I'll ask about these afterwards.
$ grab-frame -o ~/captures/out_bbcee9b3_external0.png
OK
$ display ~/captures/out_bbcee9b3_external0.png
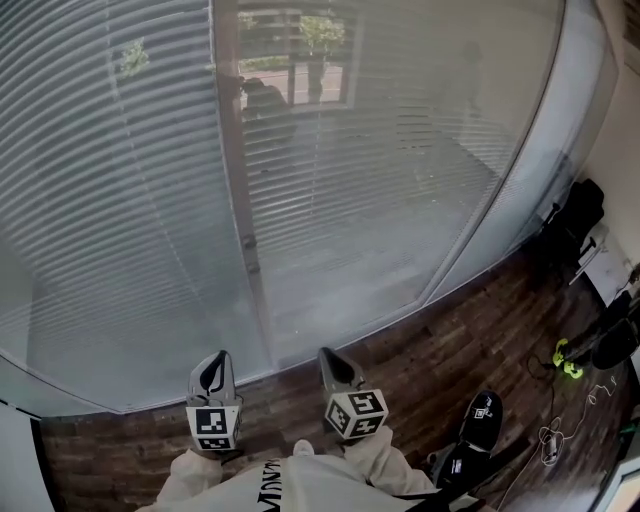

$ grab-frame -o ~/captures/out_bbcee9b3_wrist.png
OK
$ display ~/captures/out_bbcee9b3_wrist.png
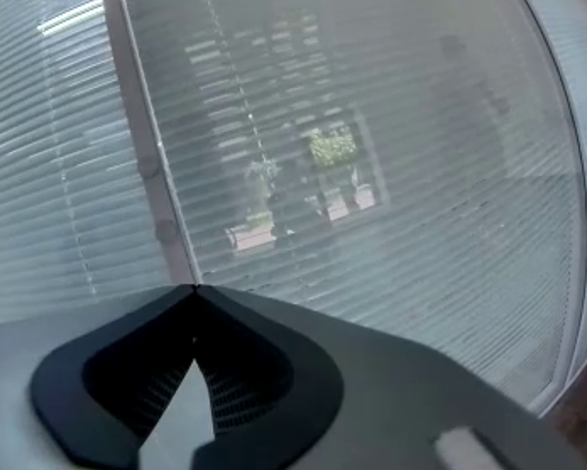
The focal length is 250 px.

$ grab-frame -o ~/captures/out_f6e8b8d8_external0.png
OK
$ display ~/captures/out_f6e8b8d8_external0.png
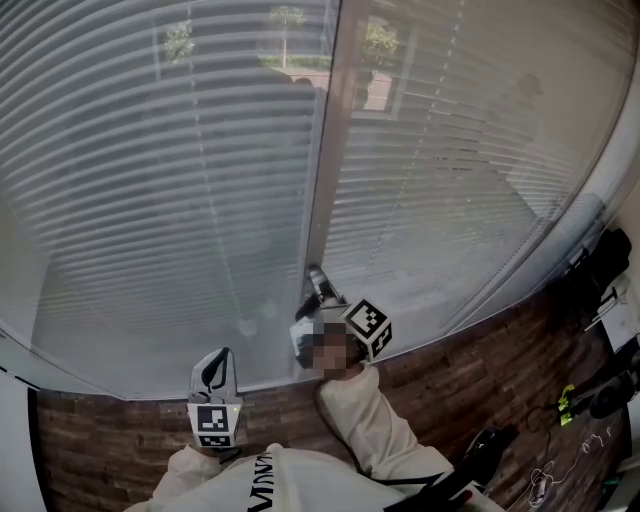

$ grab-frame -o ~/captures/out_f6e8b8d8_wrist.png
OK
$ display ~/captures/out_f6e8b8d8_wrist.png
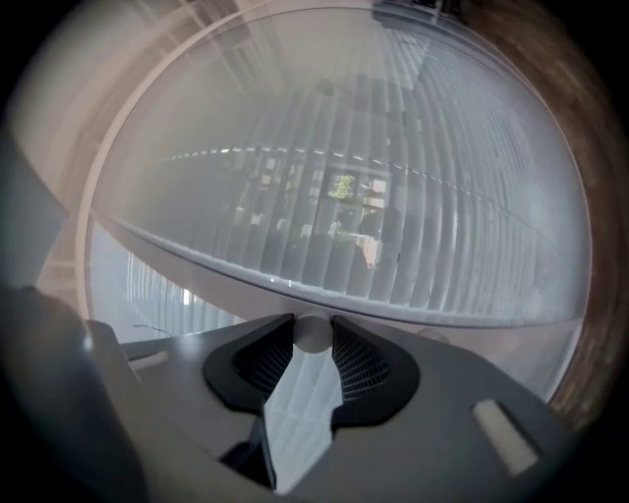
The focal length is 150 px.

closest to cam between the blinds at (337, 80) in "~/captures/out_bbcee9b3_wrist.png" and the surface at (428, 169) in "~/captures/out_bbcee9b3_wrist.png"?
The blinds at (337, 80) in "~/captures/out_bbcee9b3_wrist.png".
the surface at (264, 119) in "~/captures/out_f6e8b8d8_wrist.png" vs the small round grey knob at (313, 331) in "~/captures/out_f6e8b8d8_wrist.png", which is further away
That's the surface at (264, 119) in "~/captures/out_f6e8b8d8_wrist.png".
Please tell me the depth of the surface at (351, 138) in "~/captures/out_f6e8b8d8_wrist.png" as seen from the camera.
Roughly 12.3 cm from the viewpoint.
